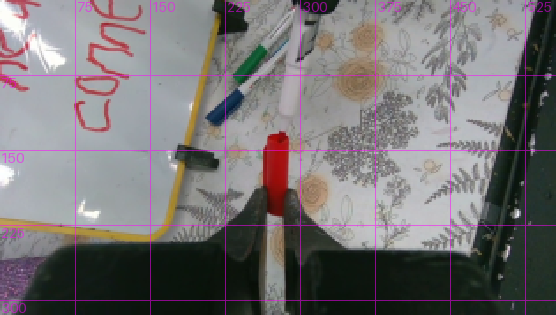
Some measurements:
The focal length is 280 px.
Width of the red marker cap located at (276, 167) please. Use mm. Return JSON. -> {"answer_mm": 12}
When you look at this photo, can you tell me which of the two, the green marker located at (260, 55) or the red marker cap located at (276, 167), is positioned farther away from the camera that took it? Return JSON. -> {"answer": "green marker"}
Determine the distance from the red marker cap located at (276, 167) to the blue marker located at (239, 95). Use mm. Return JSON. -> {"answer_mm": 151}
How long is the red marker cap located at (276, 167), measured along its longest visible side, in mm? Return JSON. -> {"answer_mm": 38}
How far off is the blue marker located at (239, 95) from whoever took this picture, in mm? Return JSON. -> {"answer_mm": 265}
